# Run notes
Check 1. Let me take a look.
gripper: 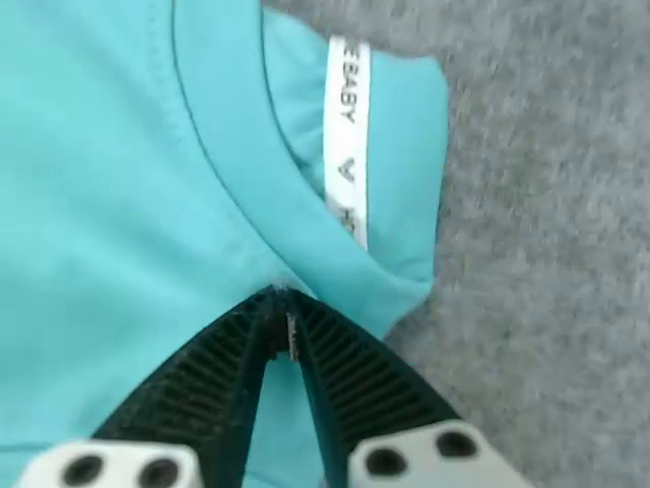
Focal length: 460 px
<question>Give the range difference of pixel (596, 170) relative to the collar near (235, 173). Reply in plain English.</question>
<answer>About 0.8 inches further away.</answer>
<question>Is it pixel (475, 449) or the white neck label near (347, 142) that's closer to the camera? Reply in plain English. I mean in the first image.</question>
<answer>Looks like pixel (475, 449).</answer>
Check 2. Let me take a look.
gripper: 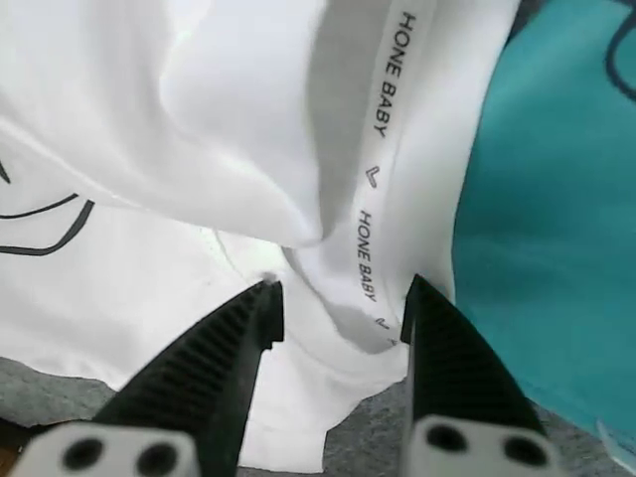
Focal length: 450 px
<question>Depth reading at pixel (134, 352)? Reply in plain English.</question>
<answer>Maybe 7.9 inches.</answer>
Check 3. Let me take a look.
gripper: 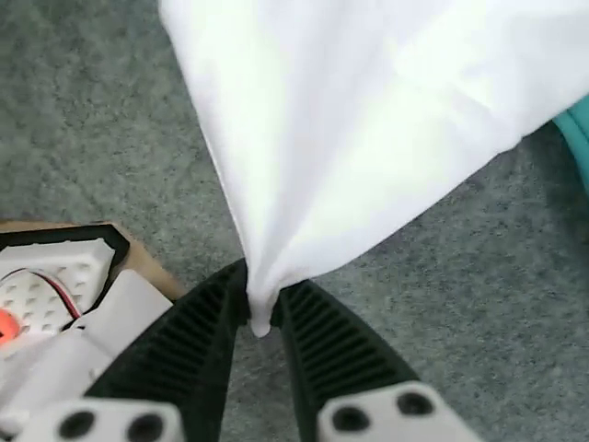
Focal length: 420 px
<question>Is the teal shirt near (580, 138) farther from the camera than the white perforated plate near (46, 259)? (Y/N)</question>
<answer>N.</answer>
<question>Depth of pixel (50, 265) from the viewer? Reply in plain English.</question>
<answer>Its depth is about 7.2 inches.</answer>
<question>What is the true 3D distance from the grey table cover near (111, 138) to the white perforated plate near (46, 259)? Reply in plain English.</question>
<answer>roughly 2.4 inches</answer>
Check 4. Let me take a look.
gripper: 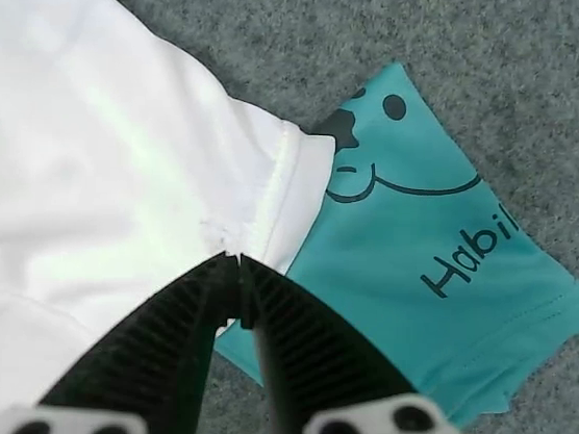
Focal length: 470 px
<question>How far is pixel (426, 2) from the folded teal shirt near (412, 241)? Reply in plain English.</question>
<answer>4.3 inches</answer>
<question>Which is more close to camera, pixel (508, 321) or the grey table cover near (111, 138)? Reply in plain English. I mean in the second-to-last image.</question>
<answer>The grey table cover near (111, 138).</answer>
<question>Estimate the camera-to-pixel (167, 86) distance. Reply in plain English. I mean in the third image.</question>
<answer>Somewhere near 6.5 inches.</answer>
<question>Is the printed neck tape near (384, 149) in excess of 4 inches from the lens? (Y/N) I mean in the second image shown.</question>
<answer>Y.</answer>
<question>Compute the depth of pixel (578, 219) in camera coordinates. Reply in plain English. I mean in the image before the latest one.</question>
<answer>7.7 inches, roughly.</answer>
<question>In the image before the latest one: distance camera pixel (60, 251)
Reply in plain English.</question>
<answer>I'd say 7.2 inches.</answer>
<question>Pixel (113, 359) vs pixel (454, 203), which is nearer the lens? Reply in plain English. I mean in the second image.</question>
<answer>Pixel (454, 203) is nearer the lens.</answer>
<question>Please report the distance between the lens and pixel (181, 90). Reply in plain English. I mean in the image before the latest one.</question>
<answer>6.6 inches, roughly.</answer>
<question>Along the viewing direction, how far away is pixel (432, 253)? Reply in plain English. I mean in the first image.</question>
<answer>Estimated at 5.6 inches.</answer>
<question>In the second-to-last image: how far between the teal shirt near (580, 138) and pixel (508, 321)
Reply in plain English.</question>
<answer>Somewhere around 4.2 inches.</answer>
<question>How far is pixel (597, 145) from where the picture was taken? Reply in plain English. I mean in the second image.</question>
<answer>Close to 4.0 inches.</answer>
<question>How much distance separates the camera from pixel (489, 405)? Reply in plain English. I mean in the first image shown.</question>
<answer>Estimated at 6.3 inches.</answer>
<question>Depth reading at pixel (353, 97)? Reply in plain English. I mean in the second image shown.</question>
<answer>That's 4.6 inches.</answer>
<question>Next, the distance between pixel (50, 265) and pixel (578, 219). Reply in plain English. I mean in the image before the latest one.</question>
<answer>About 9.5 inches, straight-line.</answer>
